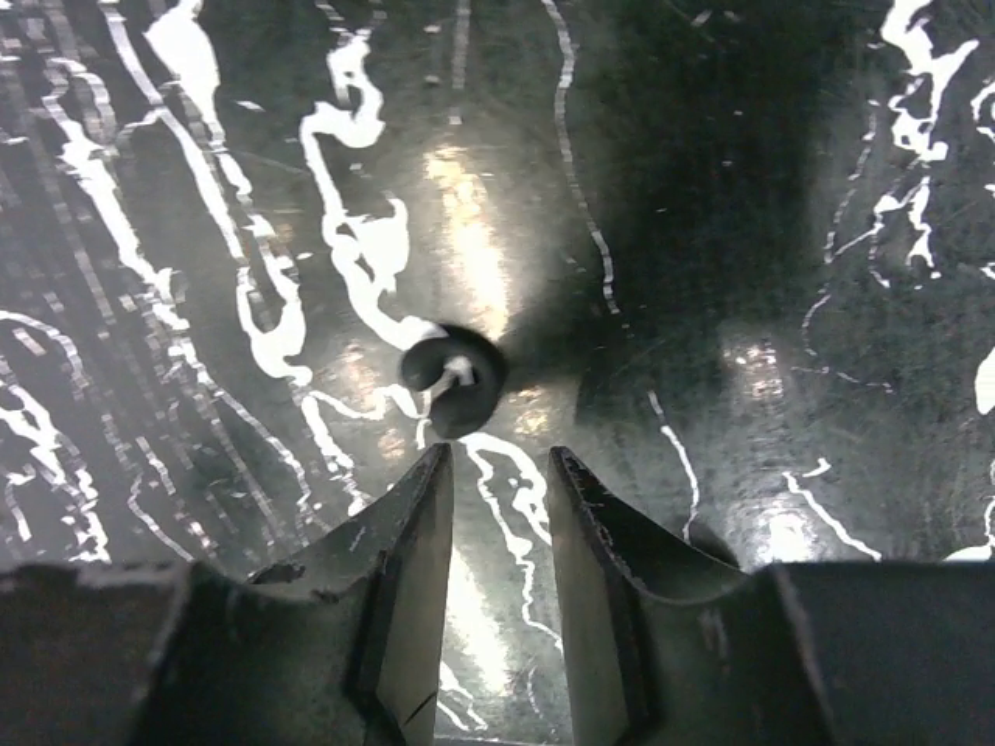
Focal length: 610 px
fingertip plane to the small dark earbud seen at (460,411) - 0.019 meters
